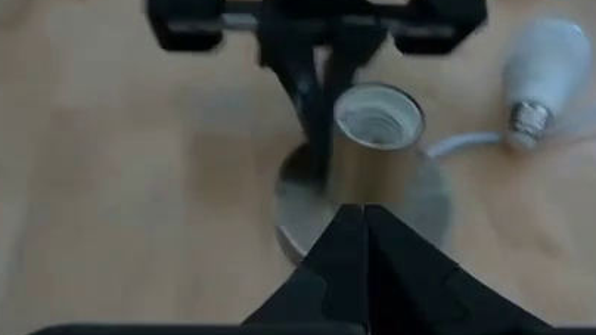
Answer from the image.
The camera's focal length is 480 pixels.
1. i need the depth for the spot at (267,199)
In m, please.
Estimated at 0.279 m.
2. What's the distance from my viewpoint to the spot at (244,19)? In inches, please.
Close to 10.3 in.
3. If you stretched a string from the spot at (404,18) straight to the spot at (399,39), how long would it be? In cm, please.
~1.5 cm
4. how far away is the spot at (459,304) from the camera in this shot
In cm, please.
Roughly 6.2 cm.
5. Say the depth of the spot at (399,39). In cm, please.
Close to 28.4 cm.
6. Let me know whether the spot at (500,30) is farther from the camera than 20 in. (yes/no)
no
